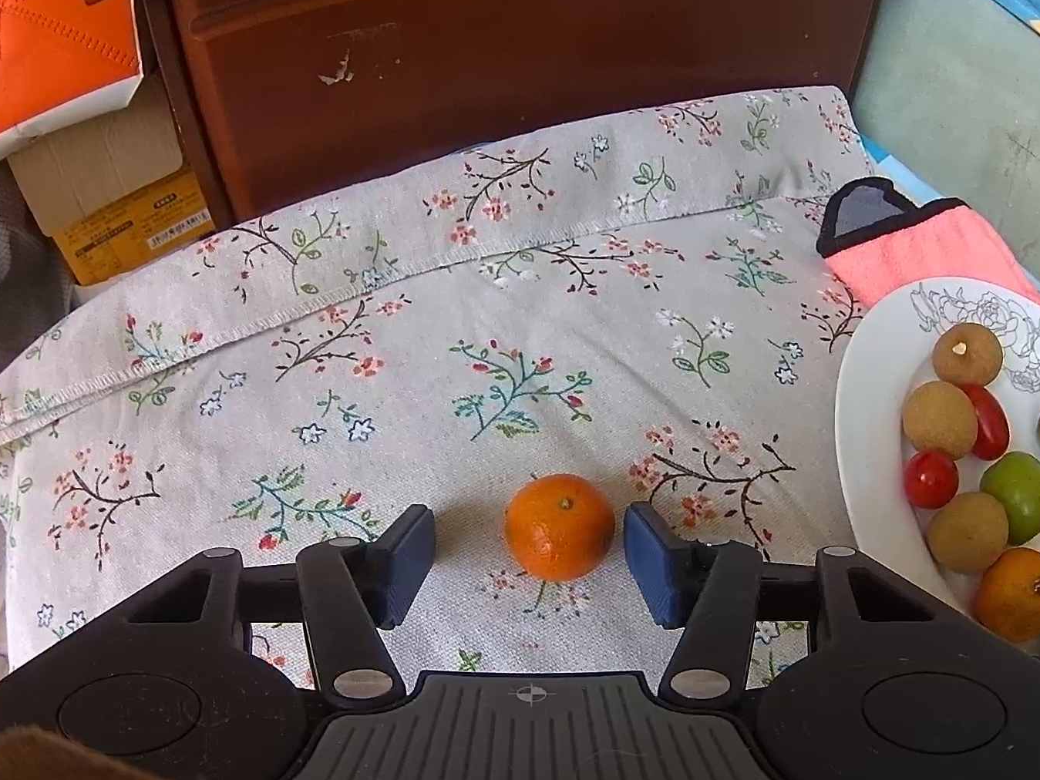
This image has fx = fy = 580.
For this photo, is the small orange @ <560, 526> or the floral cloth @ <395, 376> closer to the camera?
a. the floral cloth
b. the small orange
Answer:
b
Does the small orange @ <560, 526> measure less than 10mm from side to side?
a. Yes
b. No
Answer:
b
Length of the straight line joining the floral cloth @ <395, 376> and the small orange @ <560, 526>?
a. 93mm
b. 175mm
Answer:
a
